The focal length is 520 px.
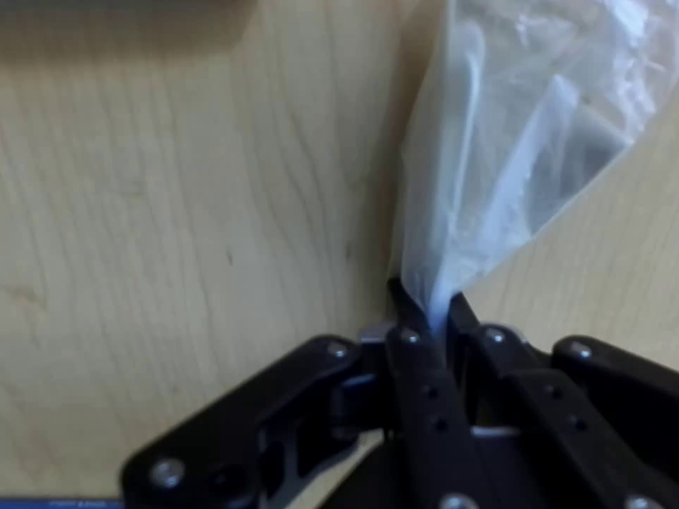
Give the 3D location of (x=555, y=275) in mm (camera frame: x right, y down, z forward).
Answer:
(75, 7, 182)

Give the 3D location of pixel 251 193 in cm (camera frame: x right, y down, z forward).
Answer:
(-2.6, -1.8, 15.2)

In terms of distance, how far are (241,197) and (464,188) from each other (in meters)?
0.064

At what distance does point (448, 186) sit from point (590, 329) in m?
0.099

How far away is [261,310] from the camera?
0.174 m

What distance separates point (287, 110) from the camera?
0.141 m

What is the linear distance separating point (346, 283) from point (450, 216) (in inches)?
1.80

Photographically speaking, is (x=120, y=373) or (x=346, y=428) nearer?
(x=346, y=428)

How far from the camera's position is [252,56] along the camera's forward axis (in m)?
0.133

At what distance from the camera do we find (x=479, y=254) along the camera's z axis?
150mm

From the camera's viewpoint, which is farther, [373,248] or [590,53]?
[373,248]

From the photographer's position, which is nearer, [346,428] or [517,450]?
[517,450]

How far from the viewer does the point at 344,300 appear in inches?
6.91

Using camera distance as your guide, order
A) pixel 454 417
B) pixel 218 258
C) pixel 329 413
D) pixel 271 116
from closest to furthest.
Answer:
pixel 454 417 → pixel 329 413 → pixel 271 116 → pixel 218 258

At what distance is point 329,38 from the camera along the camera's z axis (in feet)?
0.433

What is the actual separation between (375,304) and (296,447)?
7.6 centimetres

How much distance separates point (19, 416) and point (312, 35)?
168mm

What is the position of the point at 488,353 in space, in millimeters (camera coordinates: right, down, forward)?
(35, 23, 122)

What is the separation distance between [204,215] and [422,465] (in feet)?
0.338

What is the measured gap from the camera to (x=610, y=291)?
0.189 meters

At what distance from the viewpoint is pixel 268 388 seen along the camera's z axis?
0.345ft

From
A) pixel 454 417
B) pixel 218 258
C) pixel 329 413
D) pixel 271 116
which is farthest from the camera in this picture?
pixel 218 258

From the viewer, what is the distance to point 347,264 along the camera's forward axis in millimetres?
168
